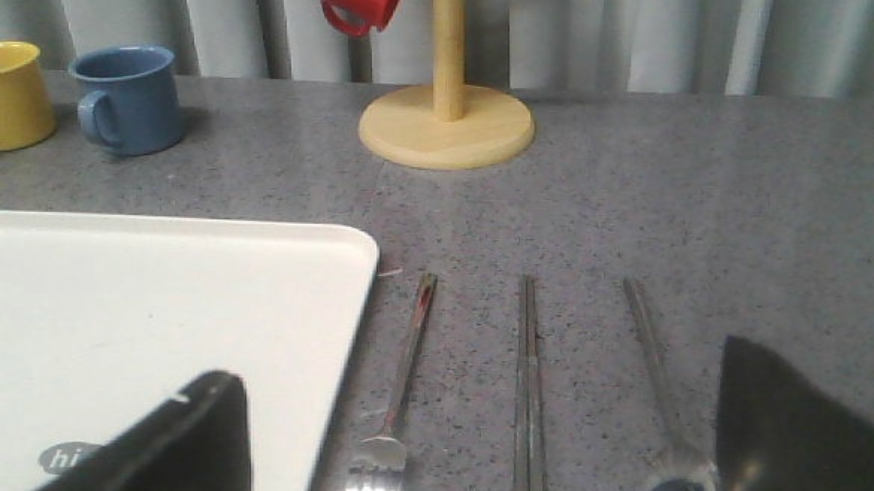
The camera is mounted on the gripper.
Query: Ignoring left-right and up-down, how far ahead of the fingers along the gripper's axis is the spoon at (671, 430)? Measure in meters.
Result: approx. 0.19 meters
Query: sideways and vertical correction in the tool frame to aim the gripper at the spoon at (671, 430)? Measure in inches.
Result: 4 inches right and 6 inches down
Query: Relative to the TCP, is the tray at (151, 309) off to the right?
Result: no
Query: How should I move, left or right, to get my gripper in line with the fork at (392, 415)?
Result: left
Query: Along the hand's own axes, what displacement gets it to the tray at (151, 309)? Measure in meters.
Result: 0.19 meters left, 0.13 meters down and 0.28 meters forward
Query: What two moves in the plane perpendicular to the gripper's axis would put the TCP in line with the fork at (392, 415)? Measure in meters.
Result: 0.04 meters left and 0.15 meters down
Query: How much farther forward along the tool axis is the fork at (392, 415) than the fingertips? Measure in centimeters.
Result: approx. 20 centimeters
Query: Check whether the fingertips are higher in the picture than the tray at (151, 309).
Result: no
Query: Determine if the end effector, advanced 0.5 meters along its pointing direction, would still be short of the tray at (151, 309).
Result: no
